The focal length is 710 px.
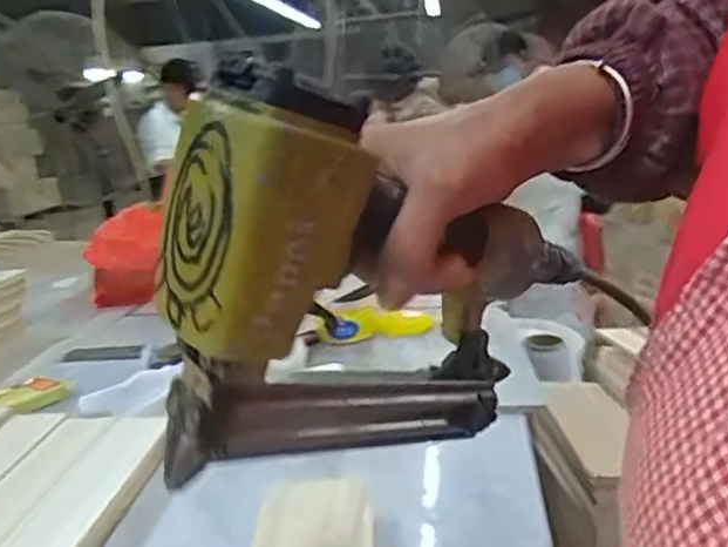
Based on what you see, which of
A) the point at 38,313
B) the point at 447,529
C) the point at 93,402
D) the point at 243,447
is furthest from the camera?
the point at 38,313

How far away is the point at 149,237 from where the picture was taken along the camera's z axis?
1239mm

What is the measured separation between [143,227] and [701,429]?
1150 mm

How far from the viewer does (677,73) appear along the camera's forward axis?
0.349m

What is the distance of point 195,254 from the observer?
24.6cm

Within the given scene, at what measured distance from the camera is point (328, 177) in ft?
0.799

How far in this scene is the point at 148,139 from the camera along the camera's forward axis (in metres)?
2.740

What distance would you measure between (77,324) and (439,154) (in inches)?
37.07

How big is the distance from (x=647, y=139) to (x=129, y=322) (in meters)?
0.879

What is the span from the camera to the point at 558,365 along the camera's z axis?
101.2 centimetres

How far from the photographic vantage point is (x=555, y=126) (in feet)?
1.115

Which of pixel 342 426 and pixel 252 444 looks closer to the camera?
pixel 252 444

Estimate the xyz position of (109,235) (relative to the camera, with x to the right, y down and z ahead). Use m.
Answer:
(-0.442, -0.066, 1.202)

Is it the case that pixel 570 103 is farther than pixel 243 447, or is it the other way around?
pixel 570 103

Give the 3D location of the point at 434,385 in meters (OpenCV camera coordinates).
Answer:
(0.037, 0.059, 0.377)

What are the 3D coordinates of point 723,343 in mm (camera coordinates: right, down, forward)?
(104, 20, 212)

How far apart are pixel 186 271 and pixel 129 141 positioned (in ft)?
7.047

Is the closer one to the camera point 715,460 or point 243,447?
point 715,460

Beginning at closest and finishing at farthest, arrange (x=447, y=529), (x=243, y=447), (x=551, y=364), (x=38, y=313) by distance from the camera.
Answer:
(x=243, y=447), (x=447, y=529), (x=551, y=364), (x=38, y=313)

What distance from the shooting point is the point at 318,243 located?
25.5 cm

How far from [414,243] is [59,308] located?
3.366ft

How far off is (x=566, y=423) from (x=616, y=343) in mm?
134

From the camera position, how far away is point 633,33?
363 millimetres
